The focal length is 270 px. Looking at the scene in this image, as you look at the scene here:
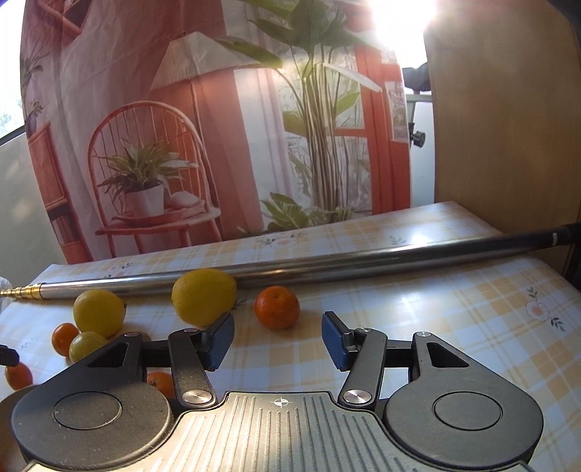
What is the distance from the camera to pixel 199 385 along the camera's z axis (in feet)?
0.201

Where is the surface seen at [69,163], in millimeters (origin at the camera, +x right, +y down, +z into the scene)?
(-685, -295, 653)

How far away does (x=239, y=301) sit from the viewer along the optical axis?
11.04 inches

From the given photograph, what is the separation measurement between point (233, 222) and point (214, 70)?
0.403 m

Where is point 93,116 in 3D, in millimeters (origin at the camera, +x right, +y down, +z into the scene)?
(-543, -404, 579)

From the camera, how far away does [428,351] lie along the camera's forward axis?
0.266 feet

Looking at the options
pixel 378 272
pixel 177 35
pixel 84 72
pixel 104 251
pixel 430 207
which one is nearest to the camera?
pixel 378 272

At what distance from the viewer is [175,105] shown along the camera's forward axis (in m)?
0.569

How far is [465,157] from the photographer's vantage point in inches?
14.82

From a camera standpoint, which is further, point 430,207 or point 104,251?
point 104,251

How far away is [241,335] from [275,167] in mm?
490

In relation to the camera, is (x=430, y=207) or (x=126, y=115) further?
(x=126, y=115)

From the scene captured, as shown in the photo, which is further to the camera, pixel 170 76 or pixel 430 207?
pixel 170 76

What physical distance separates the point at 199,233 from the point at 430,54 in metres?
0.712

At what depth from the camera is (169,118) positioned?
0.586 meters

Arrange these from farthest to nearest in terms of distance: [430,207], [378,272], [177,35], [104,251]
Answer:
1. [104,251]
2. [177,35]
3. [430,207]
4. [378,272]

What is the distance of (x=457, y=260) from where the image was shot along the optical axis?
25.2 centimetres

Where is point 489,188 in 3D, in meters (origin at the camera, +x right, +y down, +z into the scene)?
(0.364, -0.114, 0.355)

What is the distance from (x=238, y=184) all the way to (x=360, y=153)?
0.309 meters

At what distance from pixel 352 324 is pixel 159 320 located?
0.657ft

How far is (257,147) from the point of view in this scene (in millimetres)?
615

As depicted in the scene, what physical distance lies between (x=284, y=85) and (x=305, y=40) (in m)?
0.124

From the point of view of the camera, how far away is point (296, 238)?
399mm
